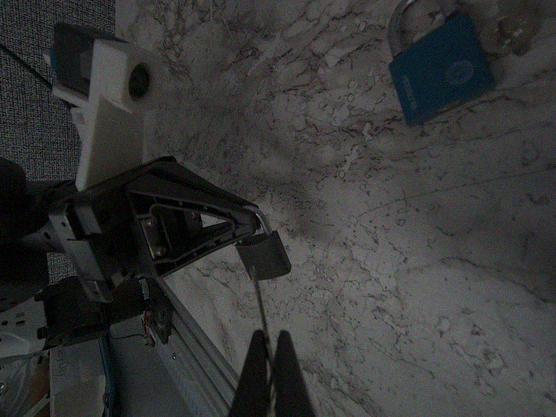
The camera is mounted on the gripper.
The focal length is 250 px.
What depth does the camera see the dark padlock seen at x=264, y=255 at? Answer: 16.2 centimetres
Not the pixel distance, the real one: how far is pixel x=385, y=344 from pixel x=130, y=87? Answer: 21.0 centimetres
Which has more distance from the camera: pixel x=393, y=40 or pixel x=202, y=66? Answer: pixel x=202, y=66
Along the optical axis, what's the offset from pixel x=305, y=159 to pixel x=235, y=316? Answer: 8.2 centimetres
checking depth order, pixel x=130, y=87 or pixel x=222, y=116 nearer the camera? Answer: pixel x=130, y=87
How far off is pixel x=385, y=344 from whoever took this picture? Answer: 16.1 centimetres
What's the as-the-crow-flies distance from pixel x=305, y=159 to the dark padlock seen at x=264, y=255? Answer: 7.8 centimetres
